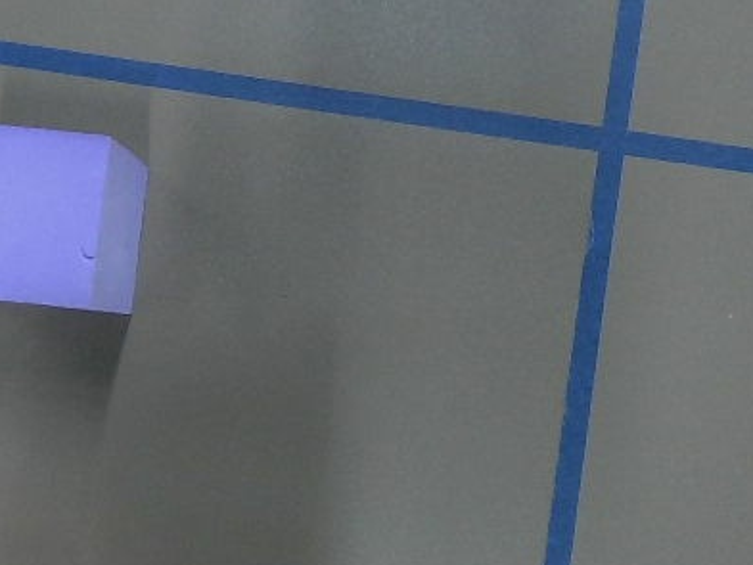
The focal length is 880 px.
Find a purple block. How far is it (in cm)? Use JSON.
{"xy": [29, 215], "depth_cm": 30.2}
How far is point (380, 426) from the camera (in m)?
0.348
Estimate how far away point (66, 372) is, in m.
0.356
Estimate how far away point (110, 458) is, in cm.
35.2
